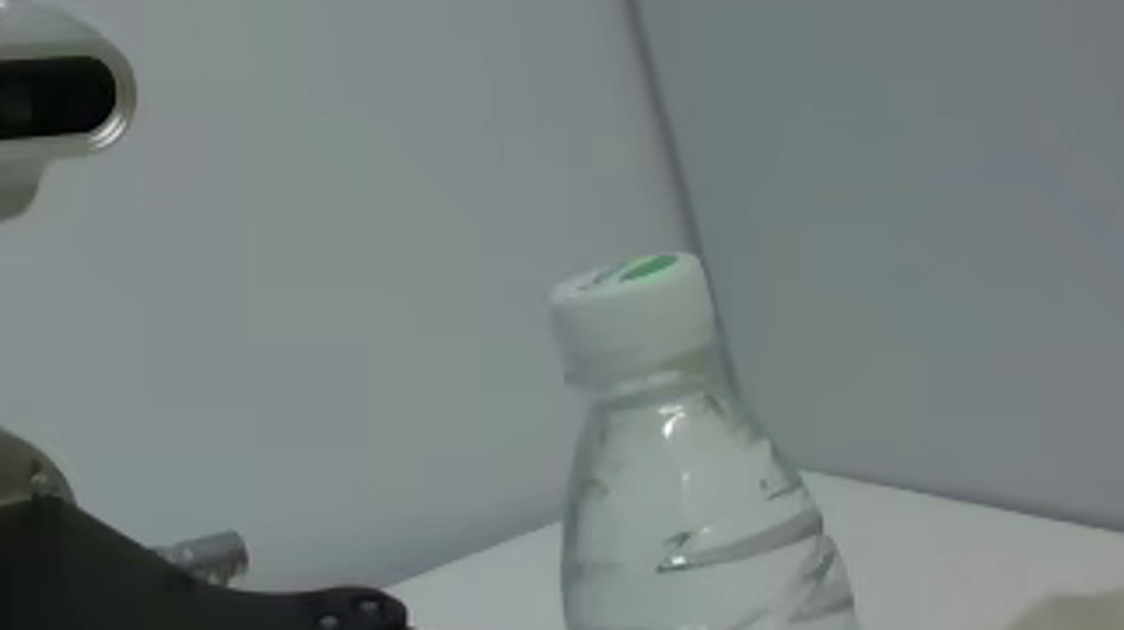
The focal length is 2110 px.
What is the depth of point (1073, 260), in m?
0.709
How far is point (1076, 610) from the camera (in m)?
0.519
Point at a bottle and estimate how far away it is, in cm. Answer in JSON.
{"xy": [705, 582], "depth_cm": 41.7}
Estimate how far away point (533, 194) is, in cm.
91.2
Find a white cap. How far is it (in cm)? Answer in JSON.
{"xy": [628, 320], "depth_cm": 41.8}
